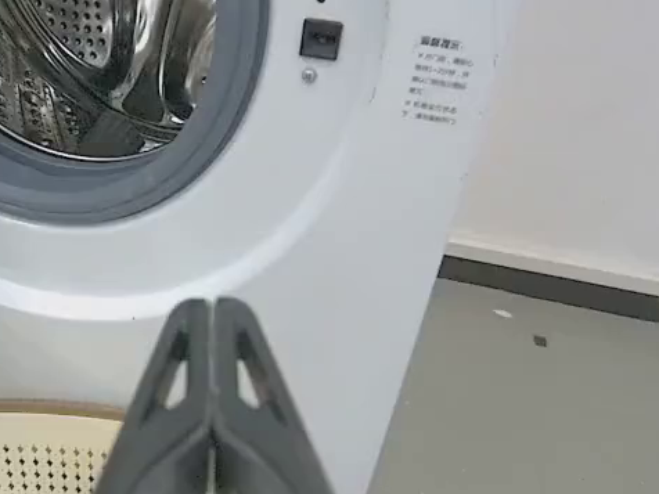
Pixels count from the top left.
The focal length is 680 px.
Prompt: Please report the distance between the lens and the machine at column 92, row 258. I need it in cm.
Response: 51.6

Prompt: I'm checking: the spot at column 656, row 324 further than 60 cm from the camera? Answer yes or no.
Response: Yes.

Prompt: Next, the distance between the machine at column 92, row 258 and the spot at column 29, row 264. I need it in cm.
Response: 6.1

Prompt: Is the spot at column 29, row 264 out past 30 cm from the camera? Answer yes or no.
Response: Yes.

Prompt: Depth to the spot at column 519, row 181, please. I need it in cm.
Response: 97.8

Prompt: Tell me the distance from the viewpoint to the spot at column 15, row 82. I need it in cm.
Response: 75.5

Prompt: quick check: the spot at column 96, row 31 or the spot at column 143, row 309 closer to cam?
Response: spot at column 143, row 309

